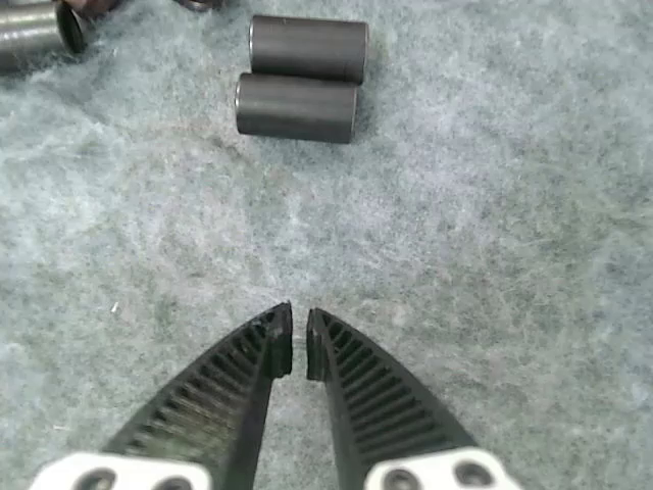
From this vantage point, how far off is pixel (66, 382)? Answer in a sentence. The camera sees pixel (66, 382) at a depth of 14 cm.
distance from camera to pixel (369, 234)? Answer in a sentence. From the lens, pixel (369, 234) is about 15 cm away.
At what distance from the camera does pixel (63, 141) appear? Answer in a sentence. In camera coordinates, pixel (63, 141) has a depth of 15 cm.
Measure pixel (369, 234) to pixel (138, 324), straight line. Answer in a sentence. Measured point to point, pixel (369, 234) and pixel (138, 324) are 8 cm apart.
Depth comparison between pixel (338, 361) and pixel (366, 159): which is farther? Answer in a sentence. Seen from the camera, of pixel (338, 361) and pixel (366, 159) the further one is pixel (366, 159).
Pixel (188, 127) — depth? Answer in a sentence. Looking through the camera, pixel (188, 127) is about 15 cm away.
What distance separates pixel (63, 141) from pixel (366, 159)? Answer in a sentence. As the crow flies, pixel (63, 141) to pixel (366, 159) is 10 cm.
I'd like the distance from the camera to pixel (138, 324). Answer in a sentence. From where the picture was taken, pixel (138, 324) is about 14 cm away.
